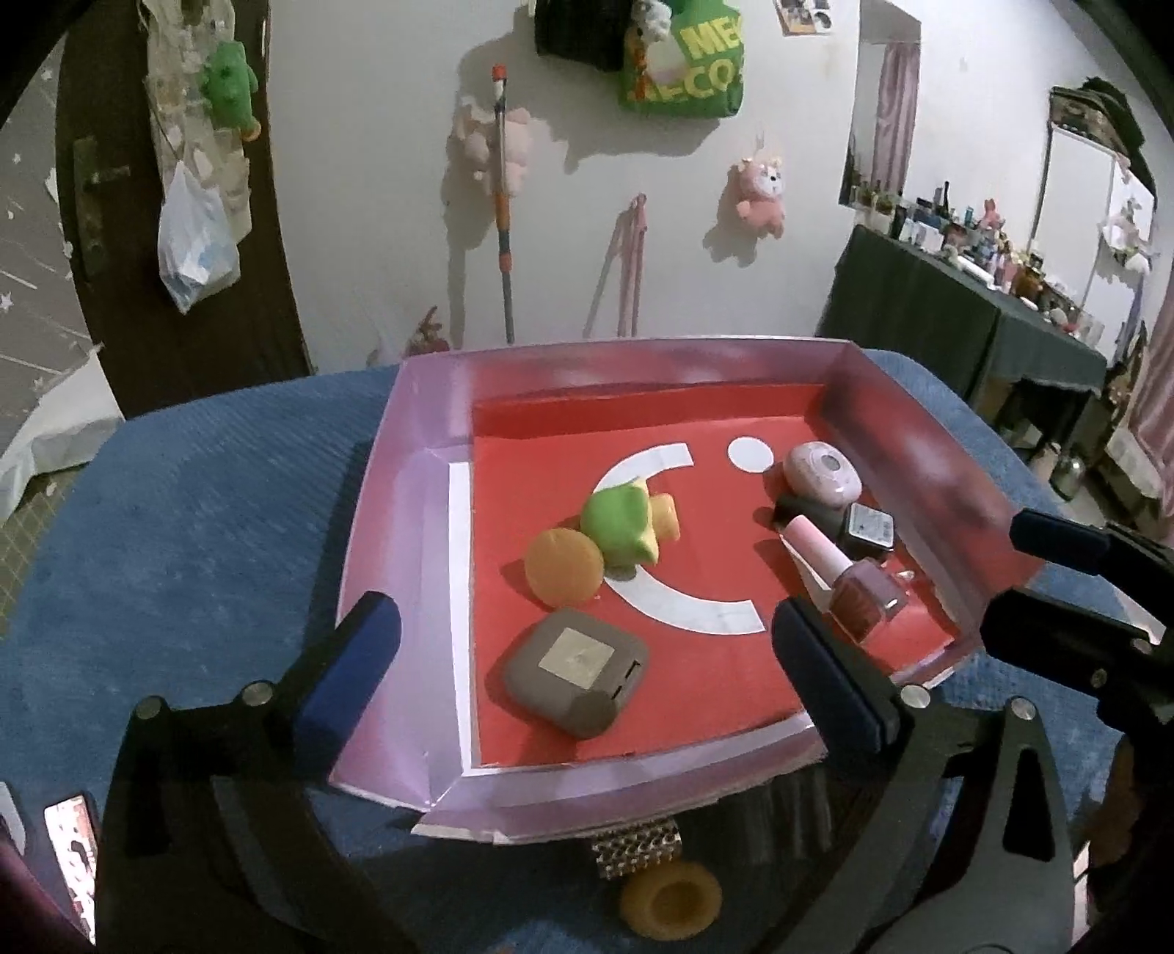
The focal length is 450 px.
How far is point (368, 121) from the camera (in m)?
0.85
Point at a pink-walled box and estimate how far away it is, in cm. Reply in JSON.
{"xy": [397, 556], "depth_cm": 19.0}
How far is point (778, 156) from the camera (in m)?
1.04
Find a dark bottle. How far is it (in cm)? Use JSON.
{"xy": [855, 525], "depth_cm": 21.9}
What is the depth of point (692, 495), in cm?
26.5
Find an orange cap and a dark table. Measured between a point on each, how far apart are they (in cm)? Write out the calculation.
Orange cap: at (565, 568), depth ~ 20.4 cm
Dark table: at (952, 310), depth ~ 85.8 cm
Difference across the image ~ 110.9 cm
Depth difference = 85.8 - 20.4 = 65.4 cm
Straight-line distance = sqrt(difference across the image**2 + depth difference**2) = sqrt(110.9**2 + 65.4**2) = 128.7 cm
